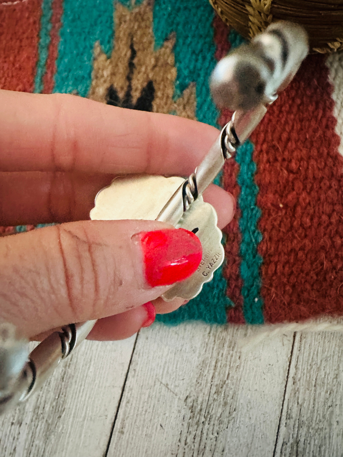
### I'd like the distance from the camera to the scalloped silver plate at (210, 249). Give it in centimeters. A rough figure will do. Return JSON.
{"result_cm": 16}

